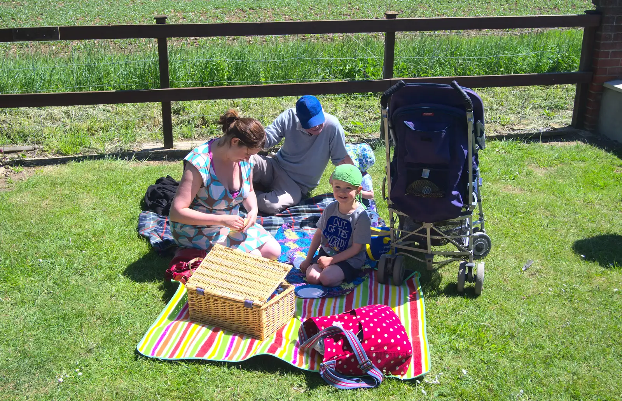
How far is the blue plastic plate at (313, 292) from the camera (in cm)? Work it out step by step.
Edges: (294, 291), (328, 291)
Physical span ≈ 23.0 cm
Apparent span = 328 − 294 = 34 px
Focal length ≈ 550 px
Depth = focal length × physical span / apparent span = 550 × 23.0 / 34 = 372.1 cm
